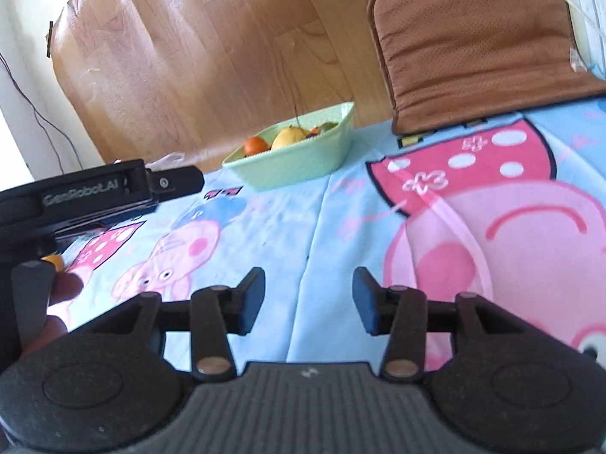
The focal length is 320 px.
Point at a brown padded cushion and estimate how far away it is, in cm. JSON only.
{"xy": [472, 42], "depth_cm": 42.6}
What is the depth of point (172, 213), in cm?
49.8
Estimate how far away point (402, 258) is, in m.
0.214
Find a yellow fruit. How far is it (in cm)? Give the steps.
Location: (292, 134)
Opposite edges: (273, 141), (303, 130)
Span in pixels = √((303 − 273)² + (141 − 130)²) = 32 px
Real span ≈ 4.2 cm
Distance from the camera = focal length × real span / span in pixels = 320 × 4.2 / 32 = 42.0 cm
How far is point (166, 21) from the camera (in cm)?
51.4
